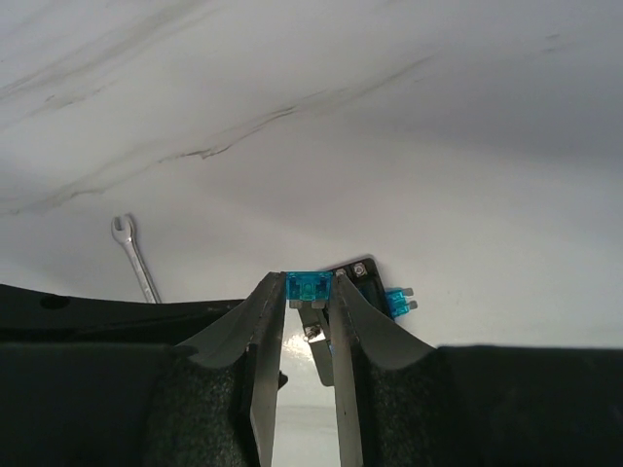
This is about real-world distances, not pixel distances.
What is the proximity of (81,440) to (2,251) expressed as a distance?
57.1 centimetres

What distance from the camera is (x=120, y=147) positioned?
0.370 m

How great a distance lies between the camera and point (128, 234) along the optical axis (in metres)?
0.371

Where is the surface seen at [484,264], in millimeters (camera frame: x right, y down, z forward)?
(110, 18, 246)

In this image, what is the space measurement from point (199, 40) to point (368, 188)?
19.6cm

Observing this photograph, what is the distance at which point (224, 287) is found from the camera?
331mm

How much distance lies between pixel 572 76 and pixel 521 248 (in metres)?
0.104

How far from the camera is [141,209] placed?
36.4cm

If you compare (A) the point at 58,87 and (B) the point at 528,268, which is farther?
(A) the point at 58,87

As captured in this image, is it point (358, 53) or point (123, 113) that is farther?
point (123, 113)

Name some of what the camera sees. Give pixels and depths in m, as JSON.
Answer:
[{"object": "blue fuse", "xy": [309, 284], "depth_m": 0.146}]

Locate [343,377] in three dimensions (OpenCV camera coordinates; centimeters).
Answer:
(0.8, 3.9, 10.6)

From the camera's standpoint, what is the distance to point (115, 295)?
389 mm

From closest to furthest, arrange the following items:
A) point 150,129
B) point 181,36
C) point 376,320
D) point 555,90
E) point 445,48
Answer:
point 376,320, point 555,90, point 445,48, point 181,36, point 150,129

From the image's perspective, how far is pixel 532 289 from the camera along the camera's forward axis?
0.236 meters

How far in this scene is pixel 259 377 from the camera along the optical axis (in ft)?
0.285

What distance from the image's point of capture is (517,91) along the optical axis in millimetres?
230

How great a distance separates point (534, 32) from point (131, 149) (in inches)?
13.28
